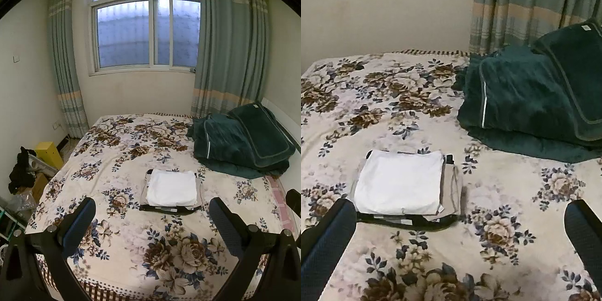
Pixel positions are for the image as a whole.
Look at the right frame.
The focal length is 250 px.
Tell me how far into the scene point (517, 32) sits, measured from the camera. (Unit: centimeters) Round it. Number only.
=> 149
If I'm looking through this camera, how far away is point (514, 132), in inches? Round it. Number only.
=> 37
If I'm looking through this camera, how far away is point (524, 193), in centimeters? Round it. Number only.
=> 84
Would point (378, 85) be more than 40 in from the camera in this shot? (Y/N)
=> Y
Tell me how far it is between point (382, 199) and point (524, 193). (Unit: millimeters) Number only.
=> 478
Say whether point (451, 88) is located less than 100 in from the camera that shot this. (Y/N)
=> Y
